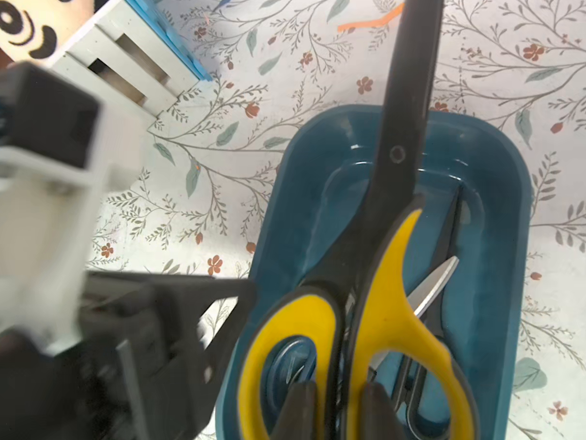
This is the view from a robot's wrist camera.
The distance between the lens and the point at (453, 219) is 10 in.
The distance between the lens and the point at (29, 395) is 5 in.
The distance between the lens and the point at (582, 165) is 9 in.
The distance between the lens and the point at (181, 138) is 15 in.
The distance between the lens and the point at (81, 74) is 13 in.
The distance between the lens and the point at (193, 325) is 6 in.
